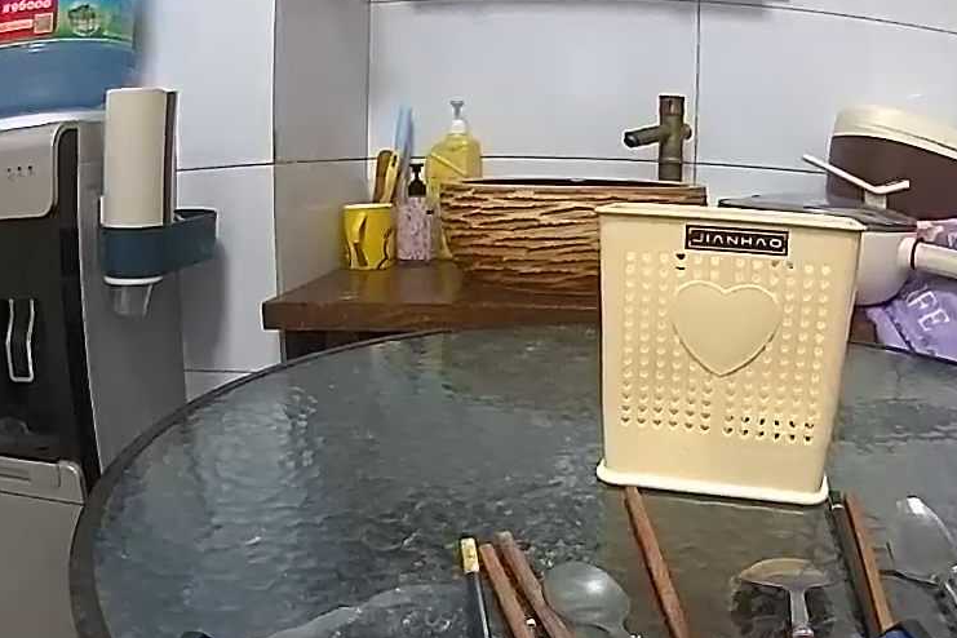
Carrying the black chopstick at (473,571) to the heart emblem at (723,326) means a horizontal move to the right in the frame.
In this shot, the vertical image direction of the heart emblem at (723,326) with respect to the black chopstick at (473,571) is up.
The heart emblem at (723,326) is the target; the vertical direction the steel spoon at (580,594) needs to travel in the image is up.
